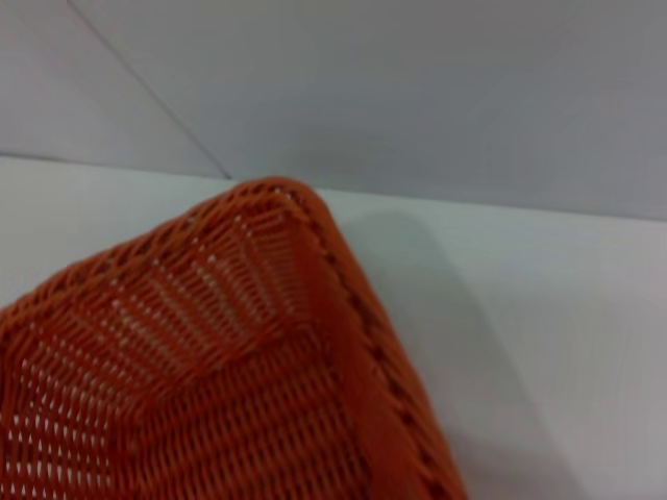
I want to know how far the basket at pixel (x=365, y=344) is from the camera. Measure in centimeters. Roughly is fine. About 25 cm.
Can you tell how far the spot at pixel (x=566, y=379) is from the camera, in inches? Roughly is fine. About 12 in.
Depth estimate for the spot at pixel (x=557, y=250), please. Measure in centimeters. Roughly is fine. About 34 cm.
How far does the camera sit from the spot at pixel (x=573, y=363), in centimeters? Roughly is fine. About 31 cm.
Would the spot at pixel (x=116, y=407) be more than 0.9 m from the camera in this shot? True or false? False.
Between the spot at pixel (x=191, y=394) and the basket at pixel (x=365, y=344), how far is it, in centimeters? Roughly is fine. About 17 cm.
